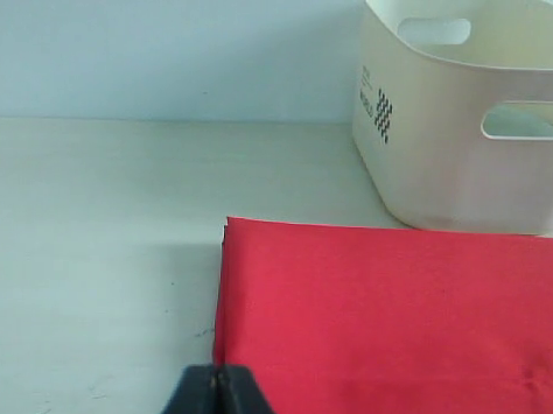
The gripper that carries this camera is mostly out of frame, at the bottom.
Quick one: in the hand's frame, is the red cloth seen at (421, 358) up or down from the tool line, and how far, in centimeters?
down 10.1 cm

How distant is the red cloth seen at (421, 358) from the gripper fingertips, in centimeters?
24.4 cm

